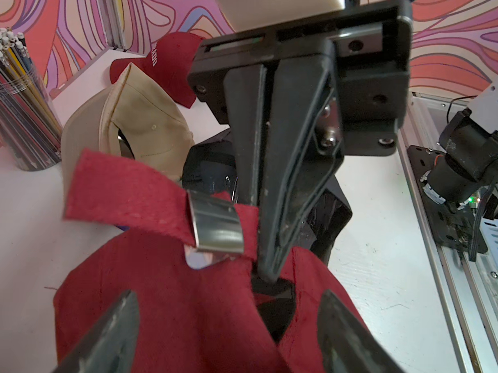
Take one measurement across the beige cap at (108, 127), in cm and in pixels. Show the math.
Actual size ≈ 19.5 cm
Opposite edges: (62, 132), (184, 119)
Size in pixels = sqrt((184 - 62)^2 + (132 - 119)^2) = 123 px
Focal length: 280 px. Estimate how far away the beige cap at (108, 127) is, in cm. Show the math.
Depth = focal length * actual size / size in pixels = 280 * 19.5 / 123 = 44.4 cm
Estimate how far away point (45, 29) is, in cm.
57.0
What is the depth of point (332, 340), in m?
0.082
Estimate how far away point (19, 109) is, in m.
0.378
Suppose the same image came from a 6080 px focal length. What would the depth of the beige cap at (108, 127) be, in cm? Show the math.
Depth = focal length * actual size / size in pixels = 6080 * 19.5 / 123 = 963.9 cm
